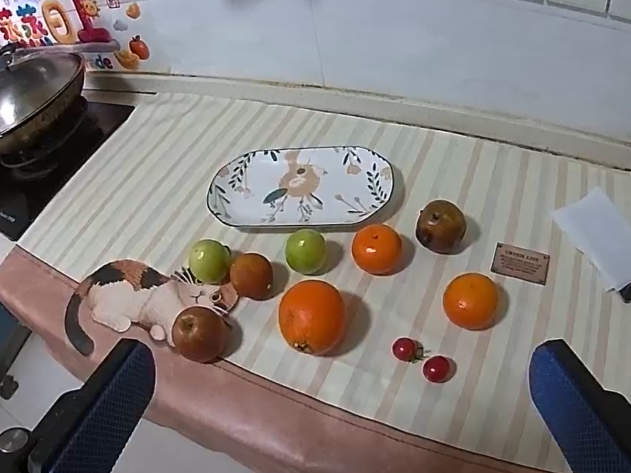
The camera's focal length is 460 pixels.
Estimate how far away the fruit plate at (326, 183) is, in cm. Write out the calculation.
Physical size ≈ 27.9 cm
Edges: (208, 190), (393, 184)
Size in pixels = sqrt((393 - 208)^2 + (190 - 184)^2) = 185 px
Distance from the camera = focal length * physical size / size in pixels = 460 * 27.9 / 185 = 69.4 cm
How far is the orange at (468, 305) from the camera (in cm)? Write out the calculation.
Physical size ≈ 6.3 cm
Edges: (463, 327), (477, 273)
Size in pixels = sqrt((477 - 463)^2 + (327 - 273)^2) = 56 px
Distance from the camera = focal length * physical size / size in pixels = 460 * 6.3 / 56 = 51.8 cm
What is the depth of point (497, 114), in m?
0.687
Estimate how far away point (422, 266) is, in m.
0.570
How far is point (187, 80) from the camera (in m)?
0.894
